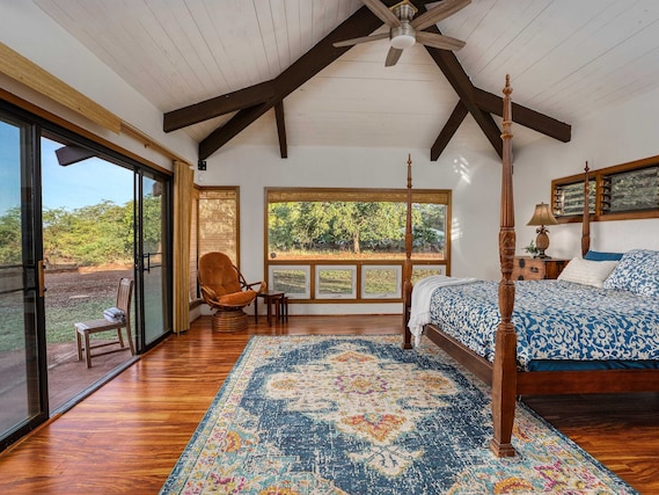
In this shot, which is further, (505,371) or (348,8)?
(348,8)

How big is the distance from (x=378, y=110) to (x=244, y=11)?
2.47 metres

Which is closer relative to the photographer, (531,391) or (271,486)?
(271,486)

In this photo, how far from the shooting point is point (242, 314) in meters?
4.82

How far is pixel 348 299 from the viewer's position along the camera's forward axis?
5810 millimetres

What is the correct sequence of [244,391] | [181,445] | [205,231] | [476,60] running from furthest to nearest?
[205,231] > [476,60] > [244,391] > [181,445]

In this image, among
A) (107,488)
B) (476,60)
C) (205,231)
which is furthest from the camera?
(205,231)

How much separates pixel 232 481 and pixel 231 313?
2.99m

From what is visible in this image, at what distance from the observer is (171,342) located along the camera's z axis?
4.28m

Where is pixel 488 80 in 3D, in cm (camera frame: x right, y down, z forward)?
(189, -199, 426)

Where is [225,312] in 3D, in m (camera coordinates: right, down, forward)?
(-1.38, 0.86, 4.71)

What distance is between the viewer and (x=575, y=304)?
264 cm

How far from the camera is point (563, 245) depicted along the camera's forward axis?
4825 millimetres

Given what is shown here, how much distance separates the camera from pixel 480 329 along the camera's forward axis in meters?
2.49

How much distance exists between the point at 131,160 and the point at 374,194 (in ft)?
11.5

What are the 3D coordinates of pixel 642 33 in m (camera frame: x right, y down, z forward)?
(2.59, -1.78, 2.97)

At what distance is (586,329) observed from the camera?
86.9 inches

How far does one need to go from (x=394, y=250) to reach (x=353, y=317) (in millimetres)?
1298

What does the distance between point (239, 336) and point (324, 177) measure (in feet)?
9.00

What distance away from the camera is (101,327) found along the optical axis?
354 centimetres

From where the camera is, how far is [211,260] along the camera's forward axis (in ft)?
16.6

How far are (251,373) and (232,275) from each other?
7.33 feet

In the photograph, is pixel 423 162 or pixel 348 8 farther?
pixel 423 162
